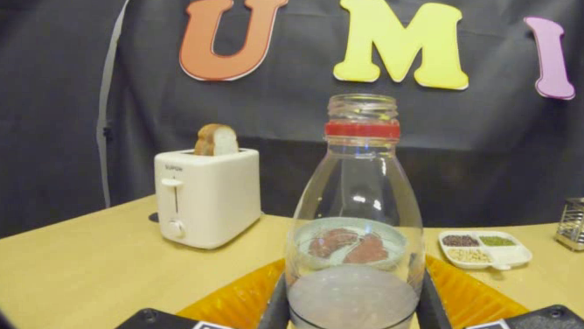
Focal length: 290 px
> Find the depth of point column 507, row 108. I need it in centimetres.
about 54.0cm
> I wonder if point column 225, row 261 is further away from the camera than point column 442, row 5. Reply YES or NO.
NO
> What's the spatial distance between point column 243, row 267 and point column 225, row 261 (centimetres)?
about 3.7cm
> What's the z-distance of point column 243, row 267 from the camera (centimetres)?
about 38.3cm
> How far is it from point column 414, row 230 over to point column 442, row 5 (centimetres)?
about 77.6cm
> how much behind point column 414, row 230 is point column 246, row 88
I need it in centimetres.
about 57.7cm
